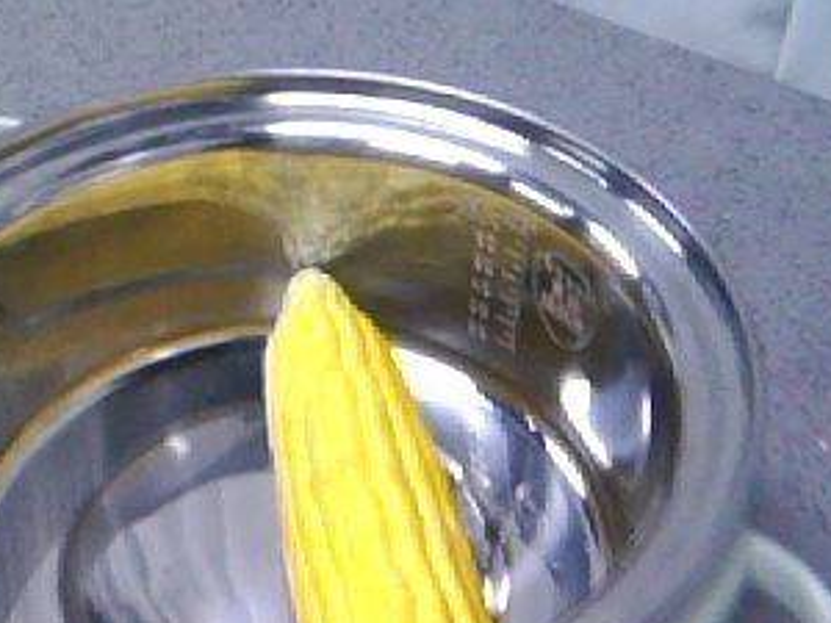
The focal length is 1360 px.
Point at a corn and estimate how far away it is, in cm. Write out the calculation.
Location: (380, 566)
Opposite edges: (277, 495), (442, 470)
Apparent span = √((442 − 277)² + (495 − 470)²) = 167 px
Real span ≈ 4.5 cm
Depth = focal length × real span ÷ apparent span = 1360 × 4.5 ÷ 167 = 36.6 cm
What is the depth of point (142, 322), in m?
0.434
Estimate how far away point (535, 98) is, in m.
0.629
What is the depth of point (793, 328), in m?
0.529
